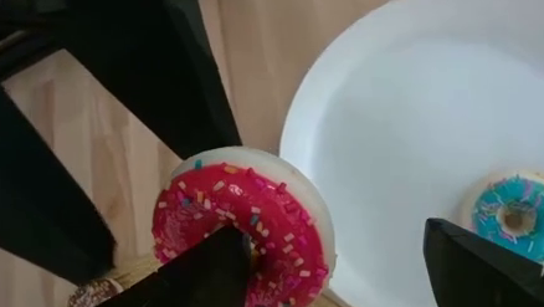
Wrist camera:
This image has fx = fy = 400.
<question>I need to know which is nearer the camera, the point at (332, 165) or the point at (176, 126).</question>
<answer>point at (176, 126)</answer>
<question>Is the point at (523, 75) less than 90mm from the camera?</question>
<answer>no</answer>
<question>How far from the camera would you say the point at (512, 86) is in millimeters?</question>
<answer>217</answer>
